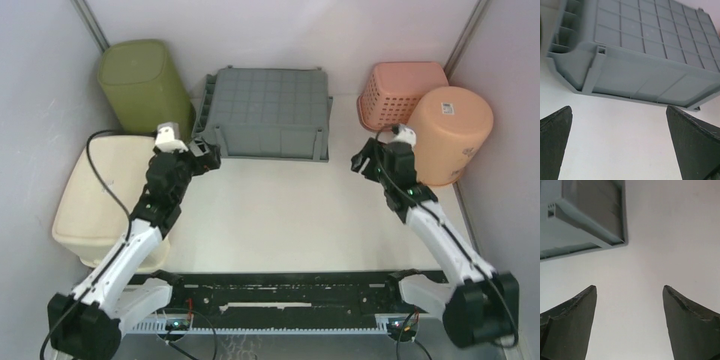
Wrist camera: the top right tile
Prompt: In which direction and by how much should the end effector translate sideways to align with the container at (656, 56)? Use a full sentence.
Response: I need to move sideways to line up with the container at (656, 56), and the move is 71 millimeters right.

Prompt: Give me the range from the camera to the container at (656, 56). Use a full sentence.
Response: The container at (656, 56) lies at roughly 312 millimeters from the camera.

